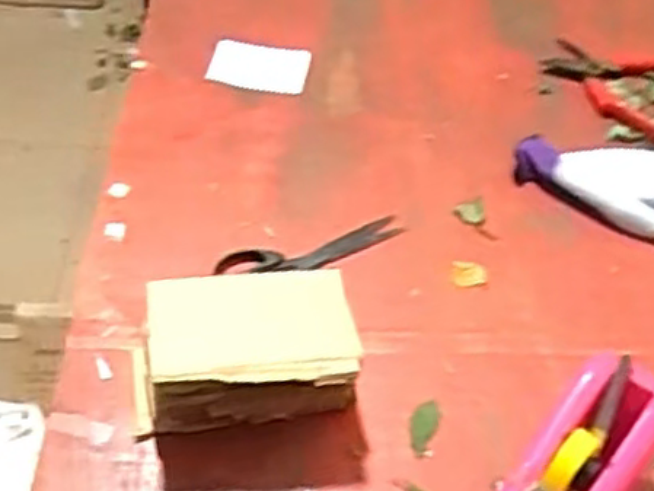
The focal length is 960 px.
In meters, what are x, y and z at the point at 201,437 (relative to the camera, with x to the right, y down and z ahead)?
(-0.090, 0.139, 0.685)

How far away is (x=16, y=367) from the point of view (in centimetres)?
134.7

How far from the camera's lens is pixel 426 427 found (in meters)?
0.71

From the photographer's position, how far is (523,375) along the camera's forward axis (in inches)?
29.46

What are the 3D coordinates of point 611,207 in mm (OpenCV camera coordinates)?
(255, -34, 857)

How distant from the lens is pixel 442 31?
1.02m

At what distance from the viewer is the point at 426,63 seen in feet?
3.21

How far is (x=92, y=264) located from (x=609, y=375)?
42.7 centimetres

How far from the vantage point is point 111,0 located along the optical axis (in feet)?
6.97

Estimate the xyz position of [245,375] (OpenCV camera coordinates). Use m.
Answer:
(-0.054, 0.086, 0.632)

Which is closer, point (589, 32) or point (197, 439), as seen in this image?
point (197, 439)

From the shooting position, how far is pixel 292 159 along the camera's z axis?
88.3cm

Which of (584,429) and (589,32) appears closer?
(584,429)

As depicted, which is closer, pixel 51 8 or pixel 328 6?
pixel 328 6

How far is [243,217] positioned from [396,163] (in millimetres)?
151

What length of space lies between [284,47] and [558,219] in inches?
12.79

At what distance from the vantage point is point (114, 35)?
7.007 feet

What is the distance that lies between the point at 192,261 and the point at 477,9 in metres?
0.47

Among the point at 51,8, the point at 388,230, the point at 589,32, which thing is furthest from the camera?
the point at 51,8

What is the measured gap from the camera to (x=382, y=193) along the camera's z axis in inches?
33.39

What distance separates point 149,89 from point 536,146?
37.4cm

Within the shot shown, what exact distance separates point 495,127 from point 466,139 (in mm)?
41

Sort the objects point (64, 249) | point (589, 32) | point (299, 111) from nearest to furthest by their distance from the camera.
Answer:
point (299, 111)
point (589, 32)
point (64, 249)
